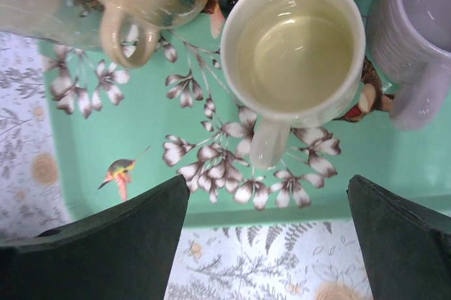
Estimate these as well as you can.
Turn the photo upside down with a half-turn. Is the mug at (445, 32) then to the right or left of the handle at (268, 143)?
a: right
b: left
b
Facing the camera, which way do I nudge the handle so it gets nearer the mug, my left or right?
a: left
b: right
a
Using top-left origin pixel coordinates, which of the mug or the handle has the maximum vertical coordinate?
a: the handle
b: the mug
a
